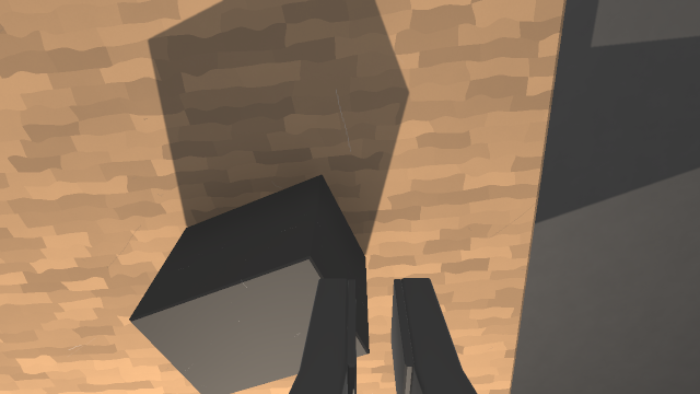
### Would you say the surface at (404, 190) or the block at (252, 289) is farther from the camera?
The surface at (404, 190).

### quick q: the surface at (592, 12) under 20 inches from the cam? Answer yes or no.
No.

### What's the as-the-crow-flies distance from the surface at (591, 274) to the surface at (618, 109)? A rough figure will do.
Around 17 inches.

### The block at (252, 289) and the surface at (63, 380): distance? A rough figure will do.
Around 10 inches.

